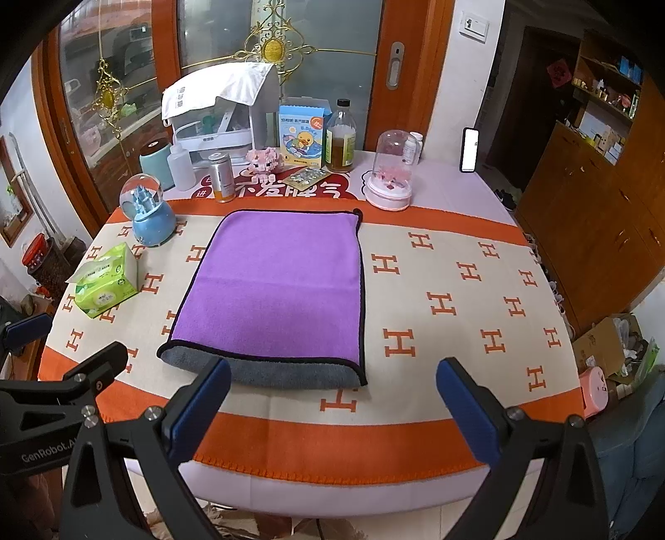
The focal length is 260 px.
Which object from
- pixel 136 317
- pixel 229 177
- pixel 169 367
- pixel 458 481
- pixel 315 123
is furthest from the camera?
pixel 315 123

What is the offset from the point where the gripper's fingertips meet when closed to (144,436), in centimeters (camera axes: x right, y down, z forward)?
(-6.1, 1.2, -7.6)

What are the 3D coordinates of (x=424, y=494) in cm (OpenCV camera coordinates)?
(11.6, 26.7, 22.7)

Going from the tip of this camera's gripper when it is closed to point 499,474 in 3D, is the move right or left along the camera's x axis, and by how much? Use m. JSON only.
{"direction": "right", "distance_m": 0.045}

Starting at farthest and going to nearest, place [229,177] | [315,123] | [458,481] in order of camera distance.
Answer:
1. [315,123]
2. [229,177]
3. [458,481]

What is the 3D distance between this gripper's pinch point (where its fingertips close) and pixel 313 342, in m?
0.223

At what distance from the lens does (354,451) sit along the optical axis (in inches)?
10.44

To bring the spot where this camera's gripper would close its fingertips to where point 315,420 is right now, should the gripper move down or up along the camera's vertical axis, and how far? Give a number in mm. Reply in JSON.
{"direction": "down", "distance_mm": 132}

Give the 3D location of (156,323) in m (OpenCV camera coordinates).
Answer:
(-0.289, 0.062, 0.342)

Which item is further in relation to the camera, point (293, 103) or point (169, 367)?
point (293, 103)

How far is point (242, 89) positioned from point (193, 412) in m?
0.643

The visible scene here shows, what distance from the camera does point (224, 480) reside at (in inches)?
8.85

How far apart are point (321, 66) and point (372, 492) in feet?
3.106

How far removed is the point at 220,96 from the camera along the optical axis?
435 millimetres

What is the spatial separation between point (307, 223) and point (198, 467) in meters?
0.452

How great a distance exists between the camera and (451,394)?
3.75 inches

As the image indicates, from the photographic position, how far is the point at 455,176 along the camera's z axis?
0.687 meters

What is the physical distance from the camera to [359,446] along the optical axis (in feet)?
0.883

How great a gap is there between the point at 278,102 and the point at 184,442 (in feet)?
2.682

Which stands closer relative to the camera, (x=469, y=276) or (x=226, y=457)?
(x=226, y=457)

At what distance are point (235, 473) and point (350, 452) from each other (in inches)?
5.81

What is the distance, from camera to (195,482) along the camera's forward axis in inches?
8.44

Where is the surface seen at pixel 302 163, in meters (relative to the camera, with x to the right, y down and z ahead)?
(-0.084, -0.331, 0.634)

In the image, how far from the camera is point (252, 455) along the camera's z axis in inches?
9.87

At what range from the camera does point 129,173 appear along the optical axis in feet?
2.929

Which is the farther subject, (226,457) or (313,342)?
(313,342)

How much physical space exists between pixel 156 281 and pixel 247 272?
185mm
